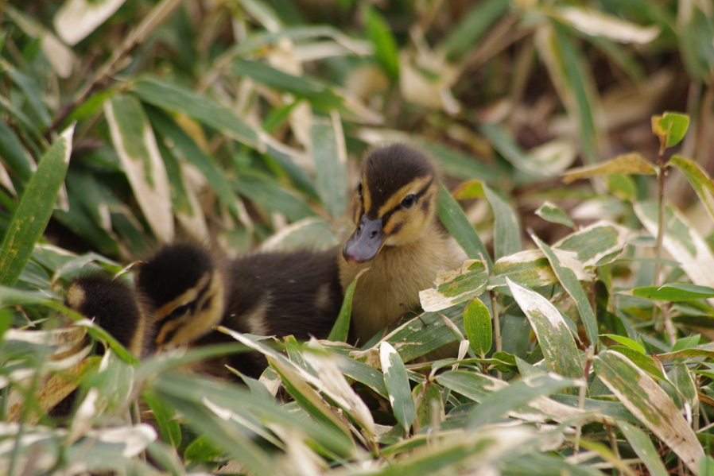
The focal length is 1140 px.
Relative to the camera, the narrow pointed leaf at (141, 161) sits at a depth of 0.578 metres.
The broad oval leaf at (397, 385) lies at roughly 0.459 metres from the camera.
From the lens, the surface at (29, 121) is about 0.559 metres away.
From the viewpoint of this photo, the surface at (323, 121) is 0.662 metres away.
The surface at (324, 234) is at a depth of 0.620 metres.
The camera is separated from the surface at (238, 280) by 0.557 metres.
